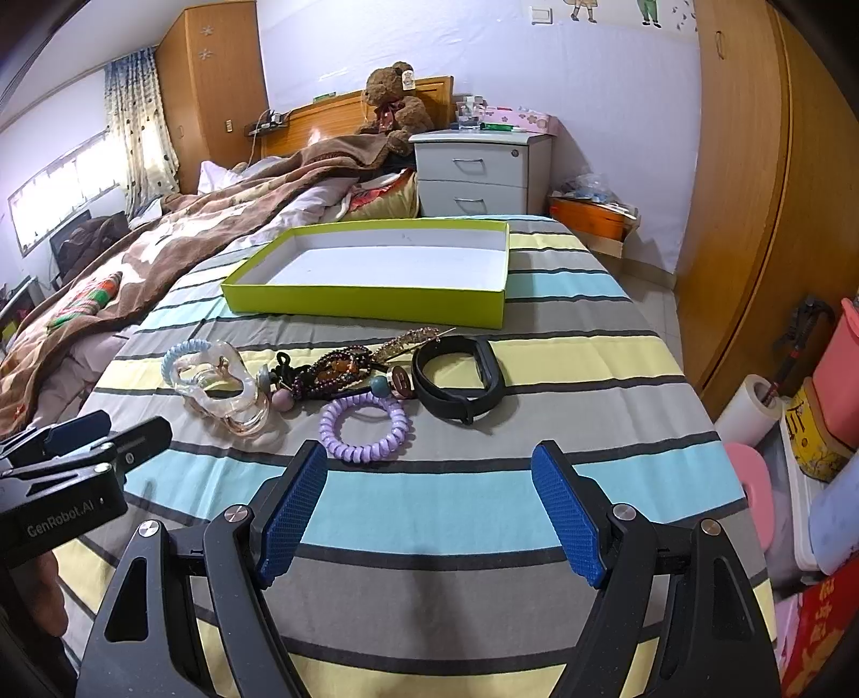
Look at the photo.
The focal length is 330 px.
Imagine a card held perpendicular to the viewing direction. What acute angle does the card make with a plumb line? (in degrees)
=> ~41 degrees.
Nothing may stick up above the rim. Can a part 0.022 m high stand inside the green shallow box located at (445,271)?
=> Yes.
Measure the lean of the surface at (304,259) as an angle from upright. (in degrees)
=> ~87 degrees.
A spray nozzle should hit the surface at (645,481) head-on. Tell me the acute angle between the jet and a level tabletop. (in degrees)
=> ~90 degrees.
